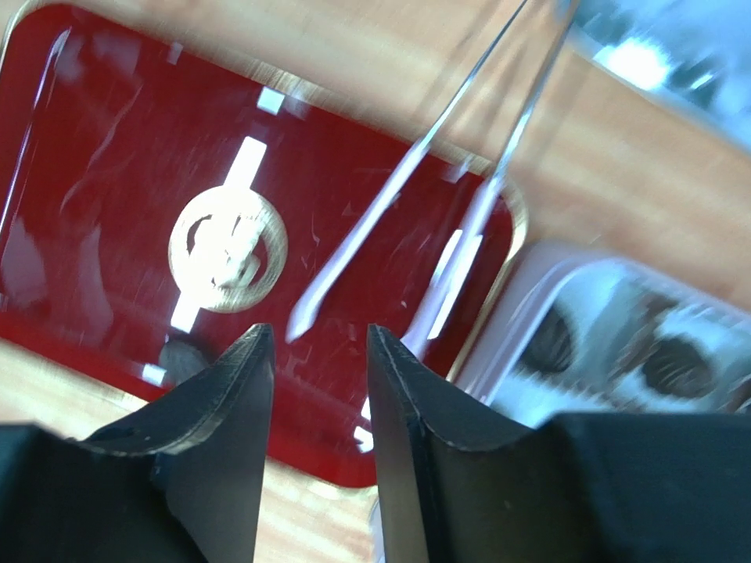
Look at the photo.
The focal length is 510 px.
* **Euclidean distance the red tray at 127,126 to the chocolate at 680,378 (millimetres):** 274
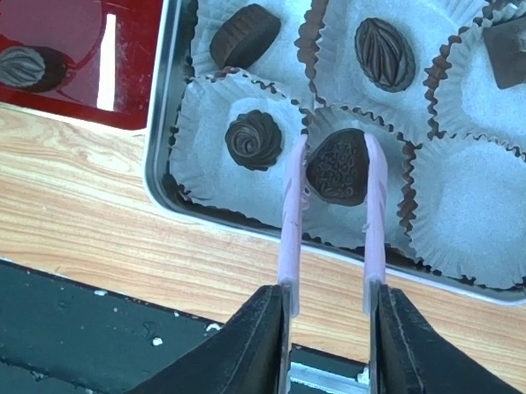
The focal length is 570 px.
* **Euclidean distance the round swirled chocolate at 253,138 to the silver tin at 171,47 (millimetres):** 54
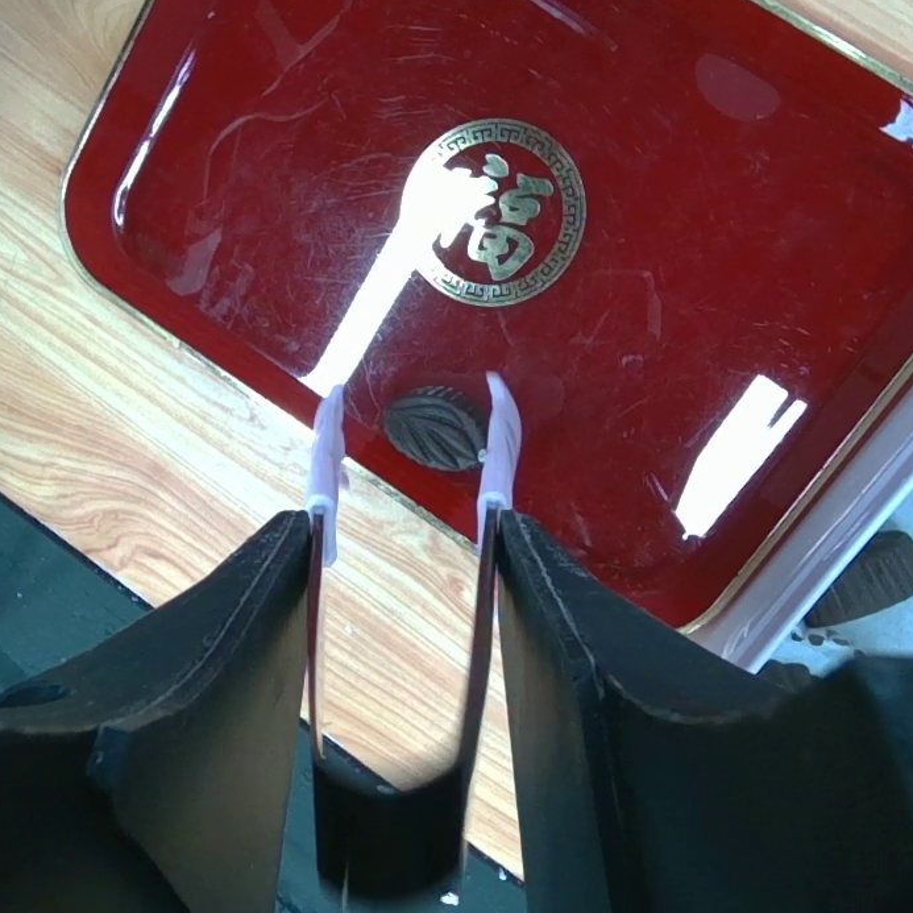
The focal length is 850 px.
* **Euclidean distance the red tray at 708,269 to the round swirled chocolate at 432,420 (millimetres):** 91
